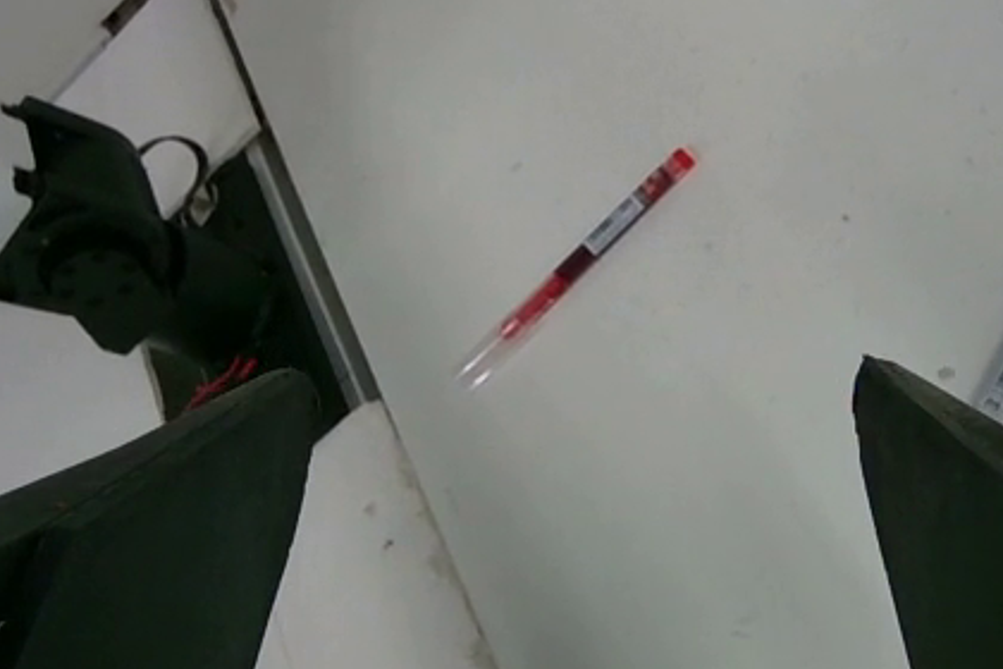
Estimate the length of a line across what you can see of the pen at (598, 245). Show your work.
Actual size ≈ 14.3 cm
Edges: (463, 381), (691, 153)
Size in the image = √((691 - 463)² + (381 - 153)²) = 322 px
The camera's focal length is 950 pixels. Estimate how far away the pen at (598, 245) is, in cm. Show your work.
Depth = focal length · actual size / size in the image = 950 · 14.3 / 322 = 42.2 cm
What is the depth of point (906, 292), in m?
0.337
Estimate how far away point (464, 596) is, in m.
0.388
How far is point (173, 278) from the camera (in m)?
0.437
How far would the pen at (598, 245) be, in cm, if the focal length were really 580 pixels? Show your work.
Depth = focal length · actual size / size in the image = 580 · 14.3 / 322 = 25.8 cm
